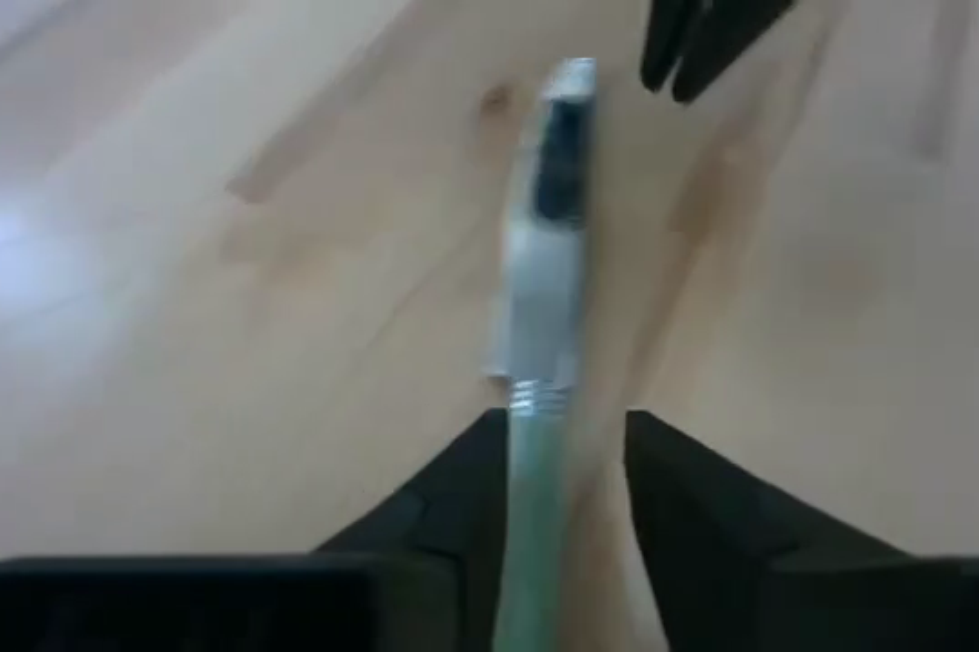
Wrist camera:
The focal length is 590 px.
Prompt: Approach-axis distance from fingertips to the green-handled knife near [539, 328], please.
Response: Approx. 32 mm.

